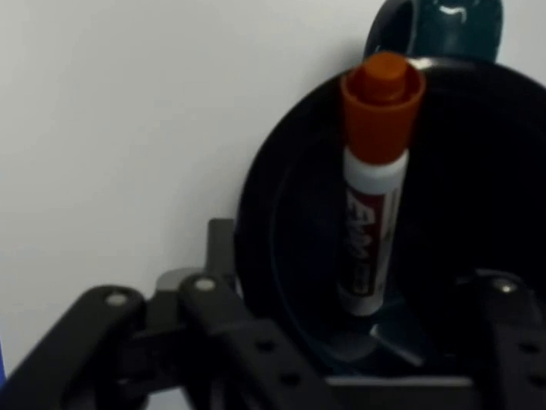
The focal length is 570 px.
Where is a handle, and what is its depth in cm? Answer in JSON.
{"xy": [456, 26], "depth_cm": 16.4}
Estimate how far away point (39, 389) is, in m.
0.091
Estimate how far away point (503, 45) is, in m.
0.235
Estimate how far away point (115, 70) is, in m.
0.241
